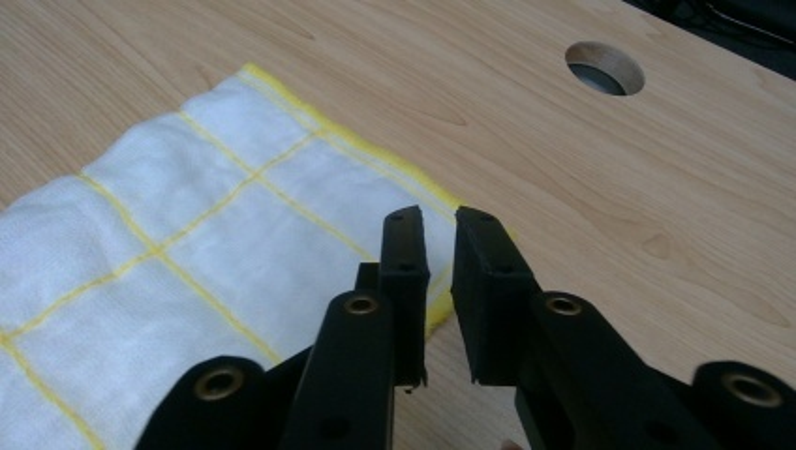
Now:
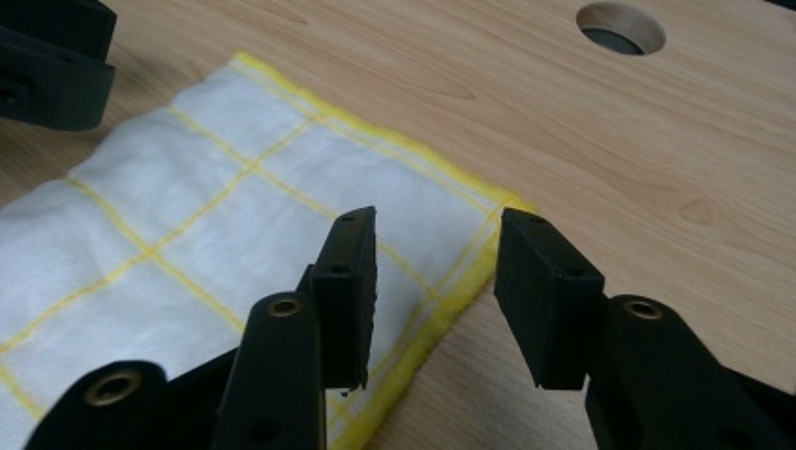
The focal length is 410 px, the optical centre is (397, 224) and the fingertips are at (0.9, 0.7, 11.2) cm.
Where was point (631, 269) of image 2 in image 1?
[594, 294]
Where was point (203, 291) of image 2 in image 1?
[205, 290]
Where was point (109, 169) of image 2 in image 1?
[122, 169]
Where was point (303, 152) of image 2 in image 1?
[304, 166]
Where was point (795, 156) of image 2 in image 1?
[746, 201]
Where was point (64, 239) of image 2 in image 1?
[78, 233]
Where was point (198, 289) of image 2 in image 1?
[200, 288]
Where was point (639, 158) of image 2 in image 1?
[610, 193]
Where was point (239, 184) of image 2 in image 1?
[242, 192]
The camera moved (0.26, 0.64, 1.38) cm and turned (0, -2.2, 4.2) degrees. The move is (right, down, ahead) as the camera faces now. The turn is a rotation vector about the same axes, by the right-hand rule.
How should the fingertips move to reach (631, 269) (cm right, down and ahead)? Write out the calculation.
Match in image 1: (594, 294)
Lens distortion: small
Corrected for the turn = (594, 294) rotated by (0, 2.2, -4.2) degrees = (618, 280)
Shift in x = 618 - 631 = -13 px
Pixels from centre = 618 - 397 = 221 px
Depth = (focal length * move right - pixels from centre * move ahead) / shift = (410 * 0.26 - 221 * 1.38) / (-13) = (106.6 - 304.98) / (-13) = -198.38 / (-13) = 15.3 cm
Right of the camera = (x - centre x) * depth / focal length = (631 - 397) * 15.3 / 410 = 8.7 cm
Down from the camera = (y - centre y) * depth / focal length = (269 - 224) * 15.3 / 410 = 1.7 cm
Offset = (right, down, depth) - fingertips = (8.7, 1.7, 15.3) - (0.9, 0.7, 11.2) = (7.8, 1.0, 4.1) cm
Between the fingers? no
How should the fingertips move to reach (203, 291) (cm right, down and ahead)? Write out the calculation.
Match in image 1: (205, 290)
Lens distortion: small
Corrected for the turn = (205, 290) rotated by (0, 2.2, -4.2) degrees = (229, 302)
Shift in x = 229 - 203 = 26 px
Pixels from centre = 229 - 397 = -168 px
Depth = (focal length * move right - pixels from centre * move ahead) / shift = (410 * 0.26 - (-168) * 1.38) / 26 = (106.6 - (-231.84)) / 26 = 338.44 / 26 = 13.0 cm
Right of the camera = (x - centre x) * depth / focal length = (203 - 397) * 13.0 / 410 = -6.2 cm
Down from the camera = (y - centre y) * depth / focal length = (291 - 224) * 13.0 / 410 = 2.1 cm
Offset = (right, down, depth) - fingertips = (-6.2, 2.1, 13.0) - (0.9, 0.7, 11.2) = (-7.1, 1.4, 1.8) cm
Between the fingers? no
